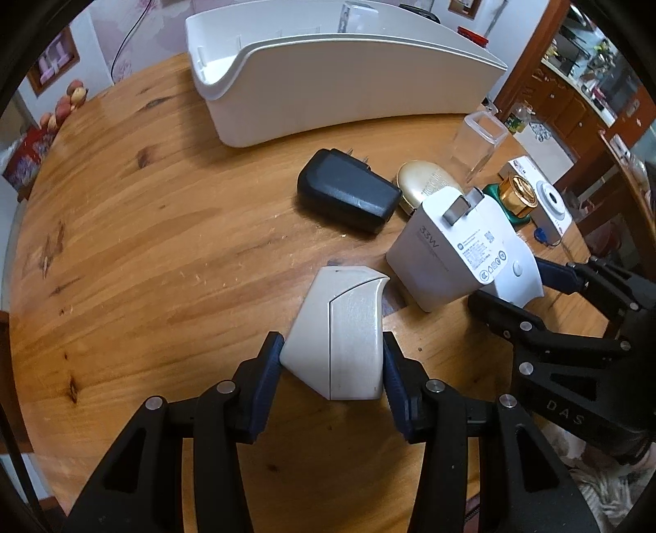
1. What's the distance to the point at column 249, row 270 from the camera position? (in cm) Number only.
13.5
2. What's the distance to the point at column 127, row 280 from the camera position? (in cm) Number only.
12.4
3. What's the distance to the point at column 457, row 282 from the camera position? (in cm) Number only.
9.8
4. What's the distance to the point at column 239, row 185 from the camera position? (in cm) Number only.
15.4
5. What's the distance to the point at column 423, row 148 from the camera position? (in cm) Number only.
18.6
